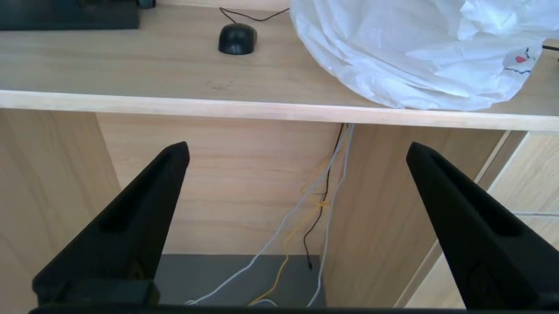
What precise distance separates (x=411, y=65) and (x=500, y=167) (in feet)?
0.579

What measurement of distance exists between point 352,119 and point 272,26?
314mm

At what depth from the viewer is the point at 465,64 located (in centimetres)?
24.3

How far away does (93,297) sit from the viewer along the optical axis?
0.060 m

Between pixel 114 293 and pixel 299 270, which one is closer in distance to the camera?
pixel 114 293

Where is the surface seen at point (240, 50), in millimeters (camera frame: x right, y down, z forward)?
(-47, -158, 391)

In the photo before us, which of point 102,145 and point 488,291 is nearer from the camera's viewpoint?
point 488,291

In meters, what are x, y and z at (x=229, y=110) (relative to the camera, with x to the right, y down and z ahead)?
(-0.045, -0.052, 0.278)

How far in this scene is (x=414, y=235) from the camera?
48.0 cm

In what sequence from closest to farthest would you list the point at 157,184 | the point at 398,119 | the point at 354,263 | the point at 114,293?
the point at 114,293, the point at 157,184, the point at 398,119, the point at 354,263

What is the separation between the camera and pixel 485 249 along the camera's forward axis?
0.263 feet

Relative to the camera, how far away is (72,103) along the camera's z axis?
0.278 metres

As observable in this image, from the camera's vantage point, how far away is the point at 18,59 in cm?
34.5

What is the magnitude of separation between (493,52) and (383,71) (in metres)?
0.092

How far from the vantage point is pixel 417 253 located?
18.52 inches

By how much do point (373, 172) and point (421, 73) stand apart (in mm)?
419

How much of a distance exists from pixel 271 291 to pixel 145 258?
103.3 cm

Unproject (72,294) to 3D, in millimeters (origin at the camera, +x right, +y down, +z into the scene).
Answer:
(-44, 28, 61)

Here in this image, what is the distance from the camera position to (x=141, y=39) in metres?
0.429

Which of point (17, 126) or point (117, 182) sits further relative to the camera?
point (117, 182)

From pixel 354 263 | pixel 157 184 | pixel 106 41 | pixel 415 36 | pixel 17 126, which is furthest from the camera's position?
pixel 354 263

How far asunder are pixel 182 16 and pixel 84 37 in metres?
0.190

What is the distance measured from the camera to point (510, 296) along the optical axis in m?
0.070
